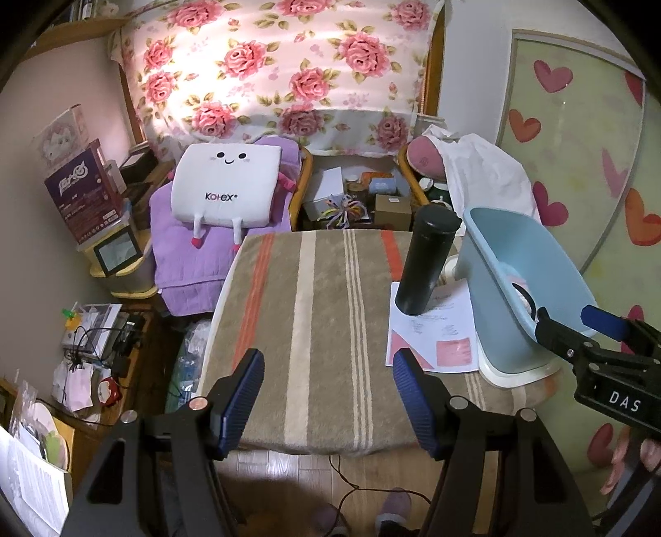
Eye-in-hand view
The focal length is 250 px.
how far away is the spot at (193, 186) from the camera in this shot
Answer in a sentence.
From the lens, the spot at (193, 186) is about 27.3 in away.
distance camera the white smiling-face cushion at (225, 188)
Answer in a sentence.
As far as I can tell, the white smiling-face cushion at (225, 188) is 28.3 in from the camera.
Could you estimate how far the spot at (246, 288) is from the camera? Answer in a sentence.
The z-distance from the camera to the spot at (246, 288) is 19.9 in.
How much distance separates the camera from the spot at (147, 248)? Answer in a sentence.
The camera is separated from the spot at (147, 248) by 30.9 in.
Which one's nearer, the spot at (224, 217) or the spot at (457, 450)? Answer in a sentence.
In this photo, of the spot at (224, 217) and the spot at (457, 450), the one closer to the camera is the spot at (457, 450).
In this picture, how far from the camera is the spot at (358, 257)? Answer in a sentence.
The distance from the camera to the spot at (358, 257) is 22.3 in.
